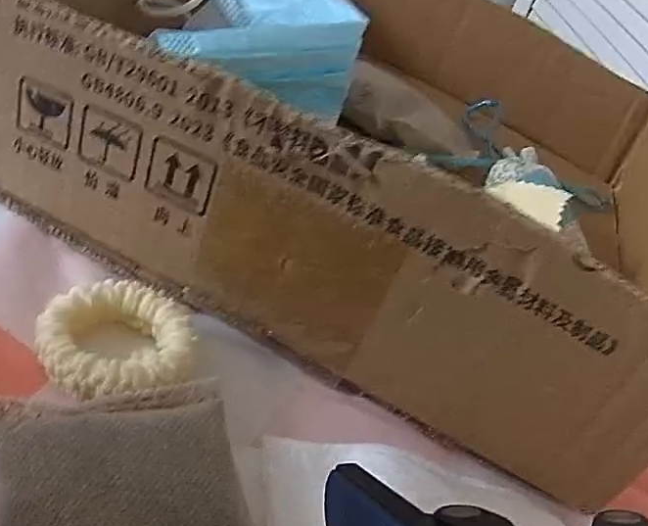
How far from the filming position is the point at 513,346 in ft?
0.65

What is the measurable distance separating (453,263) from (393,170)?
2.9 cm

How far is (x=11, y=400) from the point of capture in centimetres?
17.6

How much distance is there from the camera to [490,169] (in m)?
0.31

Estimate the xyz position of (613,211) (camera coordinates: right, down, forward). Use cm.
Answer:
(16.1, -2.9, 38.0)

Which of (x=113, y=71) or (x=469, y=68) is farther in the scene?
(x=469, y=68)

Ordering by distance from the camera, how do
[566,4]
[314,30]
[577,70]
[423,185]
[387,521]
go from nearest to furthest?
[387,521] → [423,185] → [314,30] → [577,70] → [566,4]

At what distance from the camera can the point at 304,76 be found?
0.27m

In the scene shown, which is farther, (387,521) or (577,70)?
(577,70)

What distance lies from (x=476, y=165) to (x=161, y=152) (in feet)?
0.53

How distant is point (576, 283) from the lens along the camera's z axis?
0.18m

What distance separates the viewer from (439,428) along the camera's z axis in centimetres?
22.2

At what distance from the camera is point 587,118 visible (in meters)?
0.40

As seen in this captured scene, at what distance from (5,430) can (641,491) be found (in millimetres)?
218

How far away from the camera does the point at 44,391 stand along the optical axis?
18.8 cm

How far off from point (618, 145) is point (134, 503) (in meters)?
0.35

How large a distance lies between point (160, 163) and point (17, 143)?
54 millimetres

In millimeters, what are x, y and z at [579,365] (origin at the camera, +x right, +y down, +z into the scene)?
(72, 27, 191)

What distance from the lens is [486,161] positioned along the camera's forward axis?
317 mm

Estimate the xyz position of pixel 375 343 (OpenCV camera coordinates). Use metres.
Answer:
(0.015, 0.023, 0.213)

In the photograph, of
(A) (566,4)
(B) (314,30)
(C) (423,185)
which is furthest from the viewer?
(A) (566,4)

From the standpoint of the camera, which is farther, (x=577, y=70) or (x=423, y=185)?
(x=577, y=70)

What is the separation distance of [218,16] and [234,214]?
0.13m
